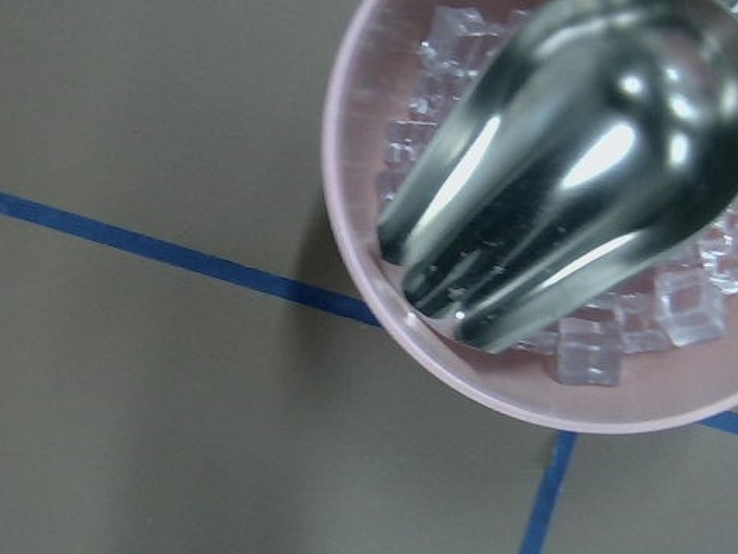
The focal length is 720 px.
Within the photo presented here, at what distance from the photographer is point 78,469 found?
0.342 meters

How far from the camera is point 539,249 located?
0.278 m

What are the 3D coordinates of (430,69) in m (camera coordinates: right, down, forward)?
(0.026, -0.089, 0.313)

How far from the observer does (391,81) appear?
12.03 inches

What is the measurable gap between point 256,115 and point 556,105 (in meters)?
0.147

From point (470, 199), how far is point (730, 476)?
19.7 centimetres

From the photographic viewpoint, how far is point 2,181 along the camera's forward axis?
0.347 meters

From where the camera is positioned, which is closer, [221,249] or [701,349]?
[701,349]

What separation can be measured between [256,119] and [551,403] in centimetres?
19.2

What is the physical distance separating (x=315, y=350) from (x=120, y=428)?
0.101 metres

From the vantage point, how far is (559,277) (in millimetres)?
276

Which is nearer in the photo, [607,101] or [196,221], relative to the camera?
[607,101]

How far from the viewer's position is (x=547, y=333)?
298 millimetres

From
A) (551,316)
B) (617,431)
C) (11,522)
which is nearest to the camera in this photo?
(617,431)

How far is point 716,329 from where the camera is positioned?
290mm

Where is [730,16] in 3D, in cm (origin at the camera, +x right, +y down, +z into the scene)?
(12.3, -8.9, 24.8)

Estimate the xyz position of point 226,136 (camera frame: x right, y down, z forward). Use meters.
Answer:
(-0.068, -0.067, 0.348)

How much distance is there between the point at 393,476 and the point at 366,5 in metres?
0.210

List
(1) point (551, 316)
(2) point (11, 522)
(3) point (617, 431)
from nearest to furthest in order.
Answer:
(3) point (617, 431) → (1) point (551, 316) → (2) point (11, 522)

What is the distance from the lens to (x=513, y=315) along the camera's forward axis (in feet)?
0.923

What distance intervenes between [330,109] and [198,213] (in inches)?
4.66

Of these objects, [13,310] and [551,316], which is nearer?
[551,316]

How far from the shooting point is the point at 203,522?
1.118 ft
